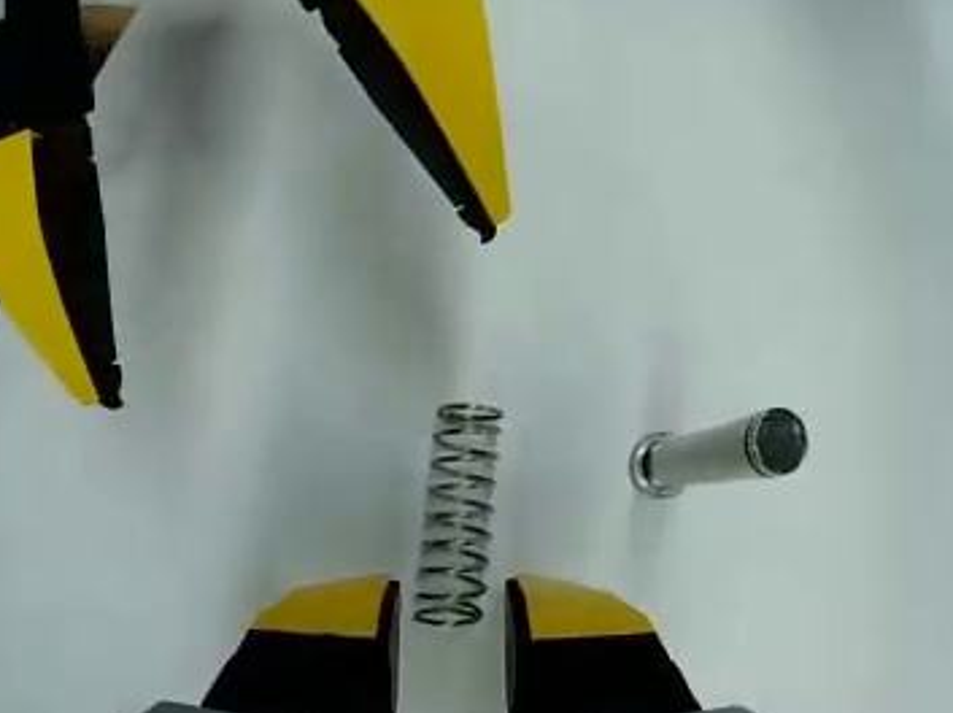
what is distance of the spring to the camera around 13.1 centimetres
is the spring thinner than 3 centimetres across yep
